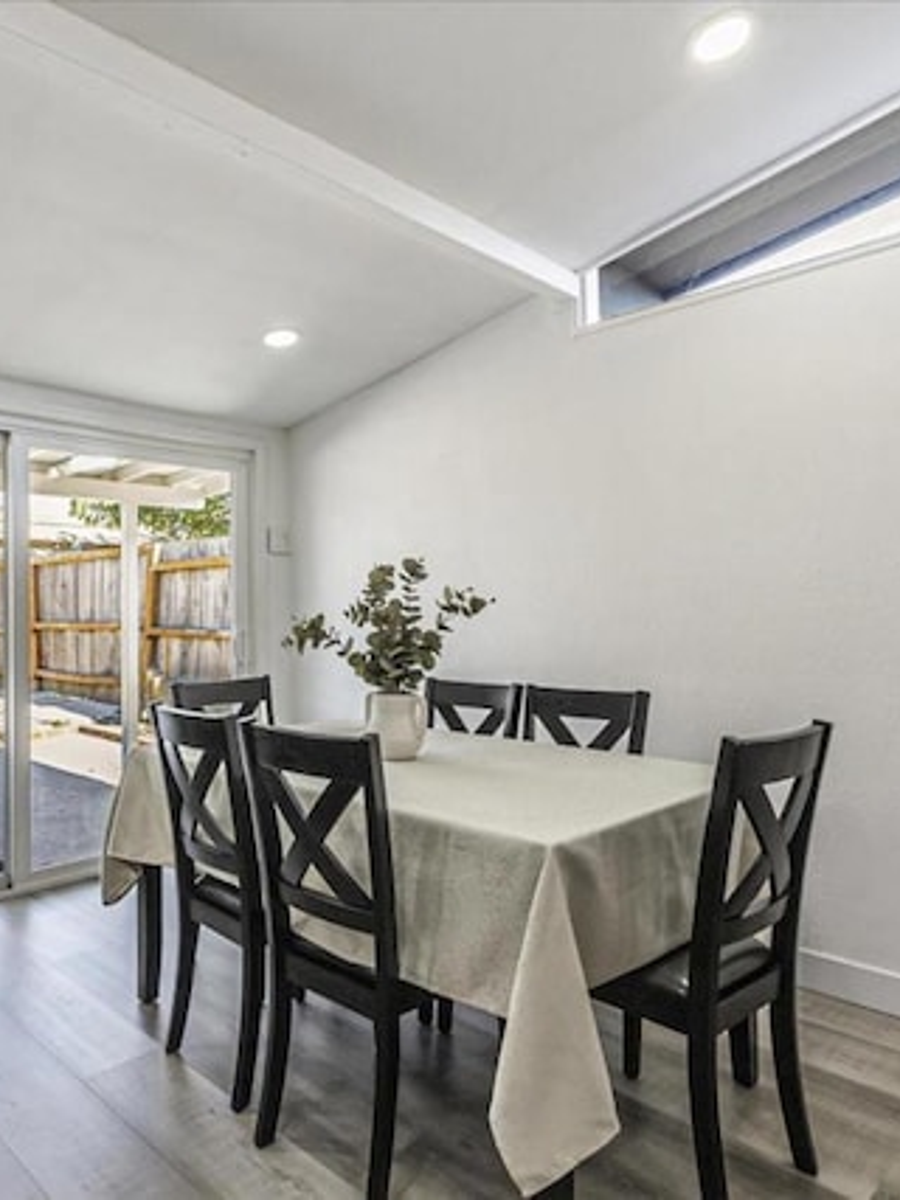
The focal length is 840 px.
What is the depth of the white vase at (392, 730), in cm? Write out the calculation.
Opposite edges: (396, 692), (396, 761)
True size ≈ 19.0 cm
Size in the image = 761 - 692 = 69 px
Depth = focal length × true size / size in the image = 840 × 19.0 / 69 = 231.3 cm
